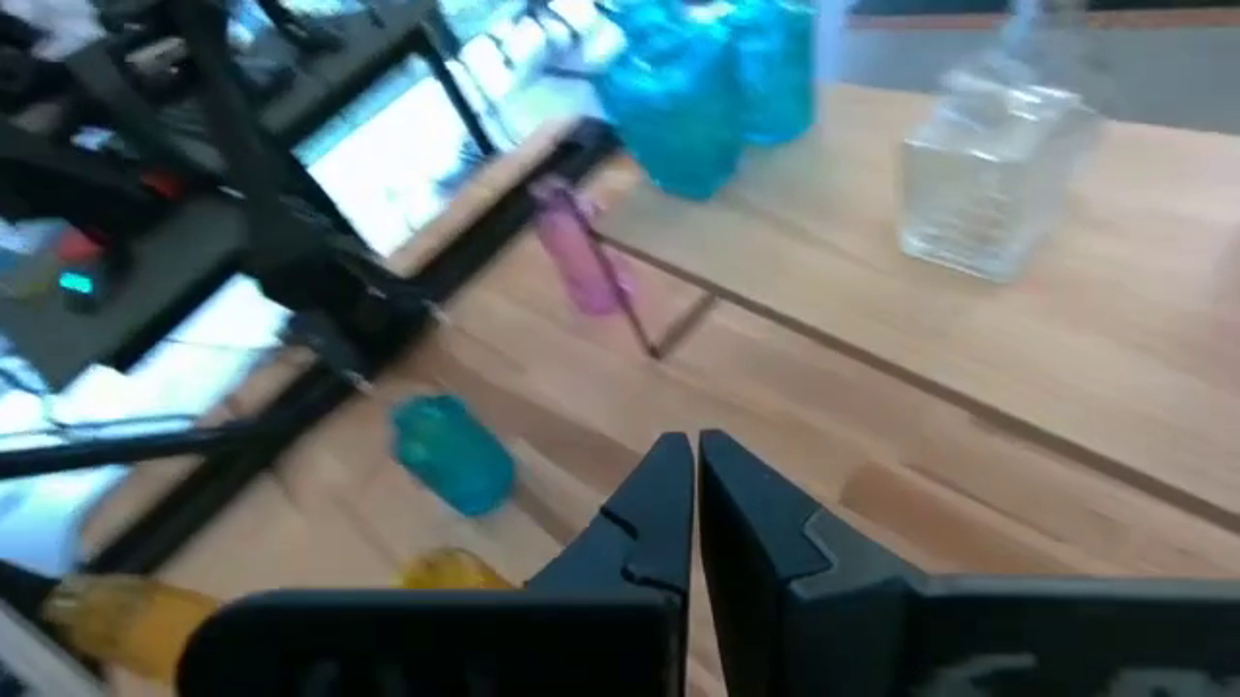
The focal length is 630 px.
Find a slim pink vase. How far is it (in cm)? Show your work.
Pixel: (588, 291)
Opposite edges: (536, 184), (617, 309)
Apparent size = √((617 - 536)² + (309 - 184)²) = 149 px
Real size ≈ 13.6 cm
Depth = focal length · real size / apparent size = 630 · 13.6 / 149 = 57.5 cm
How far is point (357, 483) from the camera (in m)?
0.57
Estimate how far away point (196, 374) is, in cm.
78.6
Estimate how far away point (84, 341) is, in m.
0.82
